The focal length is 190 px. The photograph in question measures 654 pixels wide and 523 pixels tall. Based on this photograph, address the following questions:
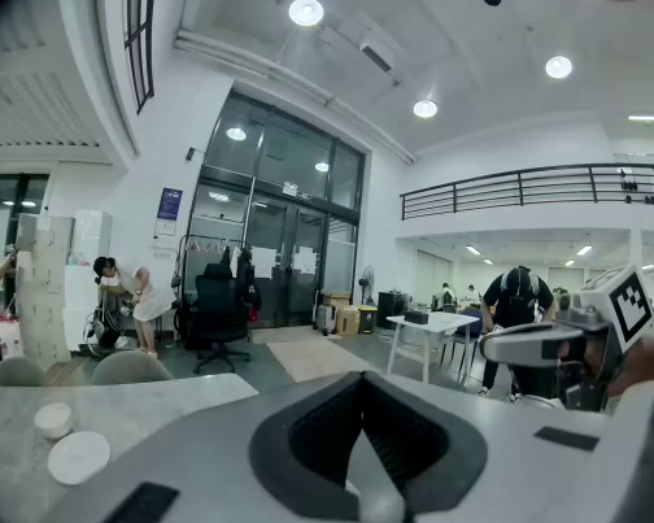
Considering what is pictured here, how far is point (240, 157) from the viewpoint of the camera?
3.389 meters

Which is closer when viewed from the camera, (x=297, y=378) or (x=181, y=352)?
(x=297, y=378)

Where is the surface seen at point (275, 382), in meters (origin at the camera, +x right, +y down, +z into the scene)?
(-0.558, 1.219, 1.794)

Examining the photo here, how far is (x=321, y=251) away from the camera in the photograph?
4212 millimetres

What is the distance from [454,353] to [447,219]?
300.6 cm

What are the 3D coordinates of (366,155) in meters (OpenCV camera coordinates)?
(0.959, -2.799, 4.741)

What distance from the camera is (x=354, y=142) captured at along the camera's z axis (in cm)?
439.7

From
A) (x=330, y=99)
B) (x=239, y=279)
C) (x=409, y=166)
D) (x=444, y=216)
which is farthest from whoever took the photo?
(x=409, y=166)

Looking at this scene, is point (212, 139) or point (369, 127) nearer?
point (212, 139)

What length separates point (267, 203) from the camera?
12.178 ft

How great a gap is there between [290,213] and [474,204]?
3.977 m

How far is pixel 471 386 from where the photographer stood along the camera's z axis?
1604 millimetres

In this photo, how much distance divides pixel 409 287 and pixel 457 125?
14.037ft

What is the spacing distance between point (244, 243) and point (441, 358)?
3.624 meters

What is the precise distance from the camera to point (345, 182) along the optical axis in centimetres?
452.4

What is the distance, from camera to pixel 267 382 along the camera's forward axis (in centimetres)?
177.2

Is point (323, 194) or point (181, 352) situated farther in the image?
point (323, 194)

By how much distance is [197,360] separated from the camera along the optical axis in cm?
202.9

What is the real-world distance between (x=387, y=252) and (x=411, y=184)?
6.996 feet

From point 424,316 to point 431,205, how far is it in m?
3.839

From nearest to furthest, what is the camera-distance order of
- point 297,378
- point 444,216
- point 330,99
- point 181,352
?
point 297,378 < point 181,352 < point 330,99 < point 444,216

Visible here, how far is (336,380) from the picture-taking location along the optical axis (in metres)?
0.088

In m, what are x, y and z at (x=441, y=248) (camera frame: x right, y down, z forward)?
(3.353, -0.431, 5.146)
